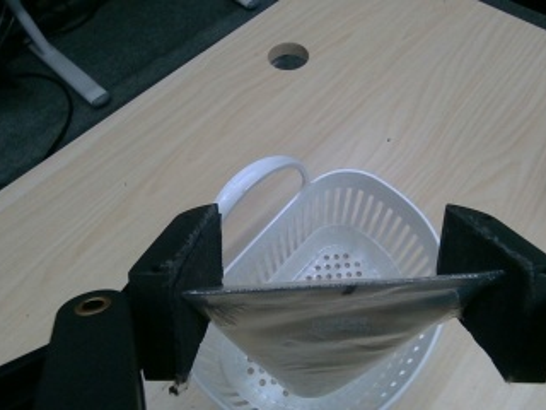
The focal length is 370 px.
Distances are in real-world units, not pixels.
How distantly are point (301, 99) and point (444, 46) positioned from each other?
0.639 feet

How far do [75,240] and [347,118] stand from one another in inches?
11.36

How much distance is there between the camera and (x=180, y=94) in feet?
1.389

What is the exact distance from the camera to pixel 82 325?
6.4cm

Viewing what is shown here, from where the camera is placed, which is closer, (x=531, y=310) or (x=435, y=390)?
(x=531, y=310)

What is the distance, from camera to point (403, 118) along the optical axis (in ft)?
1.271

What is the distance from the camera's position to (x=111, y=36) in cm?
147.4

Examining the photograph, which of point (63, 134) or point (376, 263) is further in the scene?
point (63, 134)

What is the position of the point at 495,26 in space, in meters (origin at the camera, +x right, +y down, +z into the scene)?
(0.283, -0.226, 0.448)

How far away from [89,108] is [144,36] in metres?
0.382

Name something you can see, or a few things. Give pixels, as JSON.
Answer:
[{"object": "grey foil pouch", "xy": [330, 328]}]

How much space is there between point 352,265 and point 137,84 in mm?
1260

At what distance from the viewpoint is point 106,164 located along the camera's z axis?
38.4 centimetres

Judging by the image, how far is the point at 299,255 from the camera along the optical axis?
300 millimetres

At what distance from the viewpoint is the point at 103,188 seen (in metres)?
0.370

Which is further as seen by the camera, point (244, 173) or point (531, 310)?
point (244, 173)

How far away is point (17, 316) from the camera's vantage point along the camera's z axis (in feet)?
1.033

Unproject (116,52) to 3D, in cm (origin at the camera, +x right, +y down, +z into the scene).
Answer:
(-58.3, -57.4, 143.0)
